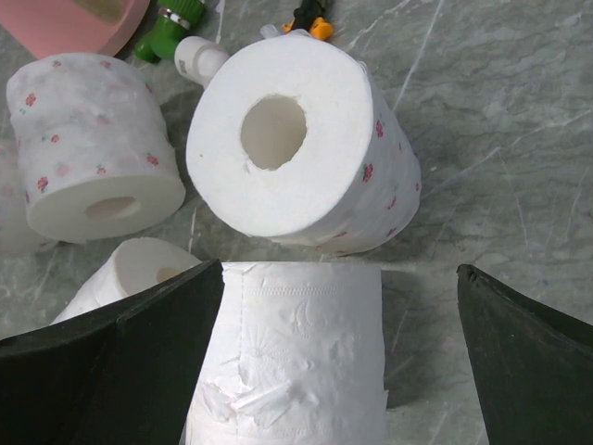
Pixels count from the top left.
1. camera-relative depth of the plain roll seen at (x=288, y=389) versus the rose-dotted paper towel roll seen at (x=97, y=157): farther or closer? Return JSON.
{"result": "closer"}
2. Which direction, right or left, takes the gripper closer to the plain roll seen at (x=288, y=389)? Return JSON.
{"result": "left"}
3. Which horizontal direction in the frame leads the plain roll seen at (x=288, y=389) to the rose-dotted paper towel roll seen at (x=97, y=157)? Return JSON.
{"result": "left"}
